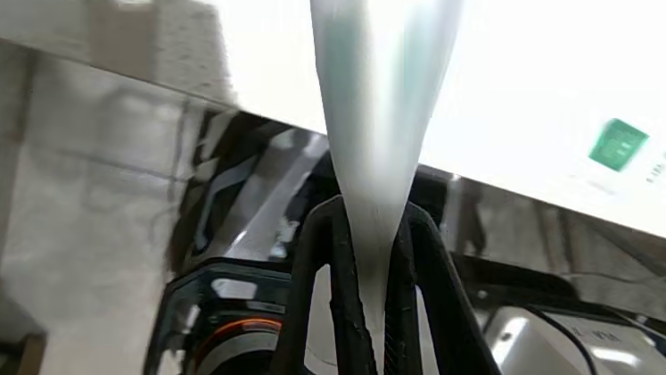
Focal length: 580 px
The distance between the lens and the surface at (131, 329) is 1.317m.
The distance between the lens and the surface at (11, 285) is 1.182m.
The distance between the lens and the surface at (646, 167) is 0.405m.
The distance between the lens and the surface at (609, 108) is 0.377m.
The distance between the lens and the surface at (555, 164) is 0.384m.
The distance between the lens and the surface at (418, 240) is 0.116m.
